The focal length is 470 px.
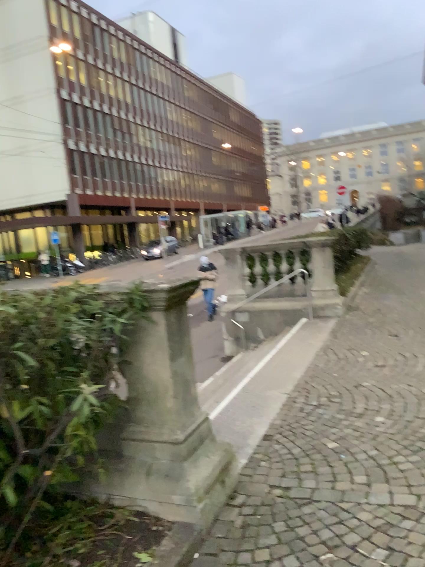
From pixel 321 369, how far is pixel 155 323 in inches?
106

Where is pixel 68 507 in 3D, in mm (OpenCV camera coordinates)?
(-846, 1360, 2773)

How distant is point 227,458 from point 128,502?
759 millimetres

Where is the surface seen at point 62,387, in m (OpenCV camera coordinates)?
(-0.73, 0.54, 2.29)

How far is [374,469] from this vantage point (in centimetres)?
317

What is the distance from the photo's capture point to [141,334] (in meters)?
2.86

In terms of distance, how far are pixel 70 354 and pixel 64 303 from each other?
11.7 inches

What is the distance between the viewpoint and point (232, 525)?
107 inches

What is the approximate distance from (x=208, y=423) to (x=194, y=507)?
0.66 metres

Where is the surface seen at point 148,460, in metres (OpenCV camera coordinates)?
(-0.38, 1.10, 2.82)

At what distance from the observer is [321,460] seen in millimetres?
3352

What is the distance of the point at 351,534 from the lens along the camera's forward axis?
8.16 feet

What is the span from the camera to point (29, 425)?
256cm

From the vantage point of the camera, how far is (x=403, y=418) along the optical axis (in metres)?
3.94

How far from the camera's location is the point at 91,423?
2619 mm

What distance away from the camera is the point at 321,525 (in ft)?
8.54

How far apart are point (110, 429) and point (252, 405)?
1952mm
